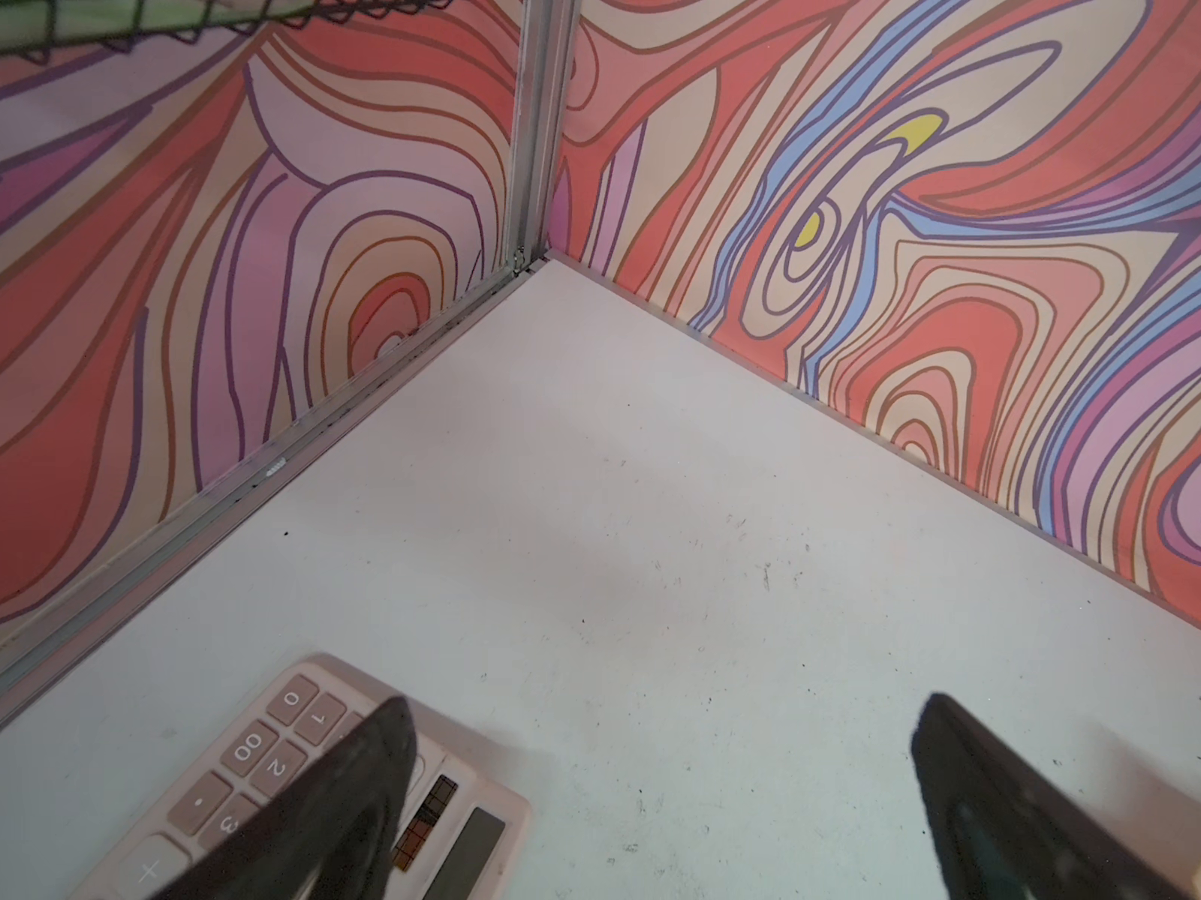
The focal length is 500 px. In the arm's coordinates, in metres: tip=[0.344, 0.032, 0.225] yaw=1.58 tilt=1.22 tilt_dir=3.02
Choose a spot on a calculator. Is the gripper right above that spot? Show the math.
Calculator: pixel (463, 817)
Going straight down, the gripper lands at: (520, 846)
Offset right in the image ~ -0.025 m
Offset up in the image ~ 0.010 m
Image right, in the arm's axes = (cos(yaw), sin(yaw)) = (cos(1.58), sin(1.58)) = (-0.009, 1.000)
Image up, in the arm's axes = (-sin(yaw), cos(yaw)) = (-1.000, -0.009)
Move = offset right * image right + offset up * image up = -0.025 * (-0.009, 1.000) + 0.010 * (-1.000, -0.009) = (-0.010, -0.025) m
Goal = tip + move = (0.344, 0.032) + (-0.010, -0.025) = (0.334, 0.007) m
Distance to move = sqrt((-0.010)**2 + (-0.025)**2) = 0.027 m
Lined up (within 0.02 m)? 0.027 >= 0.02, so no
